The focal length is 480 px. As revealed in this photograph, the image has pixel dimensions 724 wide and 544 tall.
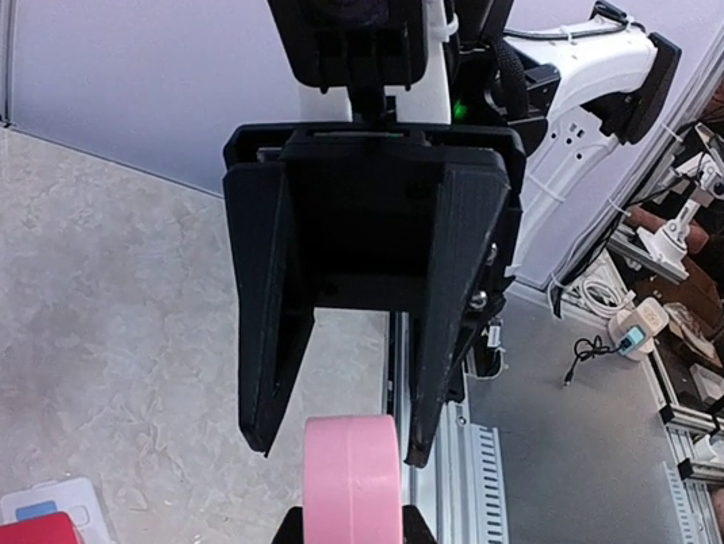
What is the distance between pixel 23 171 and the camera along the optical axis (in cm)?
54.0

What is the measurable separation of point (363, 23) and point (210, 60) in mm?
591

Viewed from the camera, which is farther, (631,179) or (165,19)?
(631,179)

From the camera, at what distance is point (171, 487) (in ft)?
1.153

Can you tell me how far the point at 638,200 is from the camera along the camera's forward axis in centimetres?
67.5

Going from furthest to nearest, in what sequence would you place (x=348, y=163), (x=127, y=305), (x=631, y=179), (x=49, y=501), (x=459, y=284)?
(x=631, y=179), (x=127, y=305), (x=49, y=501), (x=348, y=163), (x=459, y=284)

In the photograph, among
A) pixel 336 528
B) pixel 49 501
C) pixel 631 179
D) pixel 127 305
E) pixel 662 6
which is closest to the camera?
pixel 336 528

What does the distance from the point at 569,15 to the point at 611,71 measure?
1.016ft

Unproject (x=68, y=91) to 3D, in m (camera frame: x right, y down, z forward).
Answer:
(-0.468, -0.295, 0.631)

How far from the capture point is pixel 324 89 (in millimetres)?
129

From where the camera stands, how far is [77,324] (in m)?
0.424

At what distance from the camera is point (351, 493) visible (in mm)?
72

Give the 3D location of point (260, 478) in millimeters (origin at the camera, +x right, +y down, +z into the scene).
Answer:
(-90, 183, 393)

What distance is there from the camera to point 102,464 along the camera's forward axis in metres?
0.338

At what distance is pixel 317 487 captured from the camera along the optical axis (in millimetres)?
72

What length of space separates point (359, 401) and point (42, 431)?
320 millimetres

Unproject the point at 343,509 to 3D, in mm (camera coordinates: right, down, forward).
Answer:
(-3, 38, 70)

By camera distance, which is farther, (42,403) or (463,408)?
(463,408)

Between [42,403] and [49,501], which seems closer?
[49,501]

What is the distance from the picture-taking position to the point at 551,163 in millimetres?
471

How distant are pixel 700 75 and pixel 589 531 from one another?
0.647 metres

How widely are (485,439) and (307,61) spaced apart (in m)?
0.502

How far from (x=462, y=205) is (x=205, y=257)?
493 millimetres
